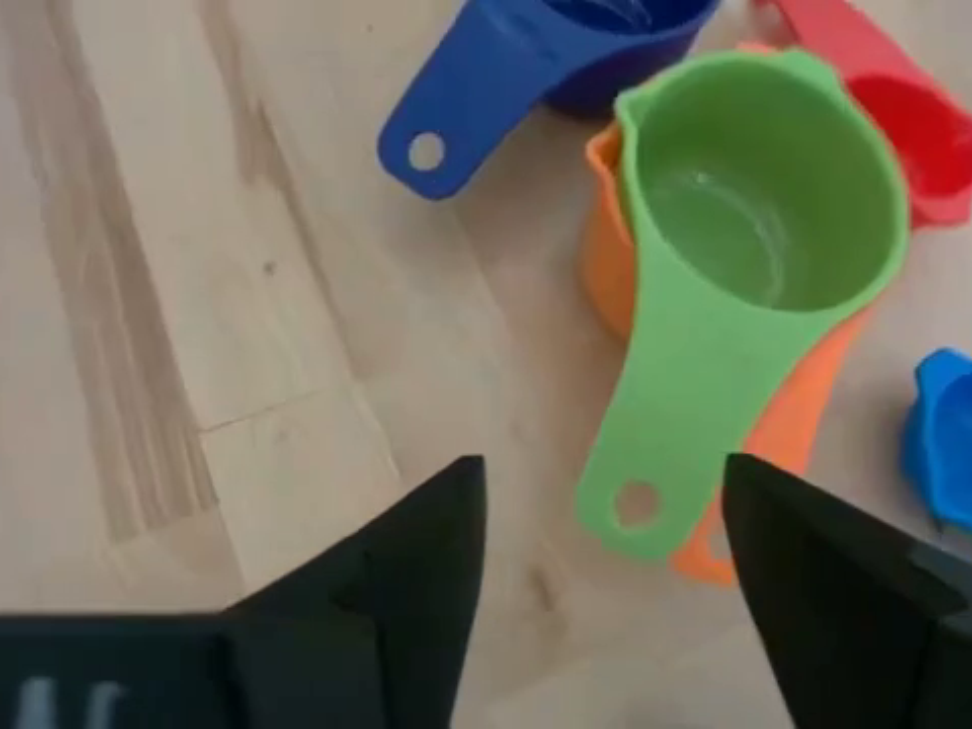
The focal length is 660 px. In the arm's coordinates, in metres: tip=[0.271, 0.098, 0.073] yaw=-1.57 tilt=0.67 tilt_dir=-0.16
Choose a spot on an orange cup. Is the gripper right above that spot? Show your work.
Orange cup: at (782, 438)
Spot straight below the gripper: (567, 502)
Error right in the picture ≈ 0.046 m
Error up in the picture ≈ 0.014 m
Picture right, in the arm's axes = (cos(yaw), sin(yaw)) = (cos(-1.57), sin(-1.57)) = (0.001, -1.000)
Picture up, in the arm's axes = (-sin(yaw), cos(yaw)) = (1.000, 0.001)
Move = error right × picture right + error up × picture up = 0.046 × (0.001, -1.000) + 0.014 × (1.000, 0.001) = (0.014, -0.046) m
Target = tip + move = (0.271, 0.098) + (0.014, -0.046) = (0.285, 0.052) m
Length of the move = √(0.014² + (-0.046)²) = 0.048 m
Lined up (within 0.02 m)? 0.048 ≥ 0.02, so no
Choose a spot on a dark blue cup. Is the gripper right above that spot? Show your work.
Dark blue cup: at (561, 51)
Spot straight below the gripper: (567, 502)
Error right in the picture ≈ -0.001 m
Error up in the picture ≈ 0.124 m
Picture right, in the arm's axes = (cos(yaw), sin(yaw)) = (cos(-1.57), sin(-1.57)) = (0.001, -1.000)
Picture up, in the arm's axes = (-sin(yaw), cos(yaw)) = (1.000, 0.001)
Move = error right × picture right + error up × picture up = -0.001 × (0.001, -1.000) + 0.124 × (1.000, 0.001) = (0.124, 0.001) m
Target = tip + move = (0.271, 0.098) + (0.124, 0.001) = (0.395, 0.099) m
Length of the move = √(0.124² + 0.001²) = 0.124 m
Lined up (within 0.02 m)? 0.124 ≥ 0.02, so no
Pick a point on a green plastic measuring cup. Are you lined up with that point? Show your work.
Green plastic measuring cup: at (760, 175)
Spot straight below the gripper: (567, 502)
Error right in the picture ≈ 0.062 m
Error up in the picture ≈ 0.100 m
Picture right, in the arm's axes = (cos(yaw), sin(yaw)) = (cos(-1.57), sin(-1.57)) = (0.001, -1.000)
Picture up, in the arm's axes = (-sin(yaw), cos(yaw)) = (1.000, 0.001)
Move = error right × picture right + error up × picture up = 0.062 × (0.001, -1.000) + 0.100 × (1.000, 0.001) = (0.100, -0.062) m
Target = tip + move = (0.271, 0.098) + (0.100, -0.062) = (0.371, 0.036) m
Length of the move = √(0.100² + (-0.062)²) = 0.118 m
Lined up (within 0.02 m)? 0.118 ≥ 0.02, so no
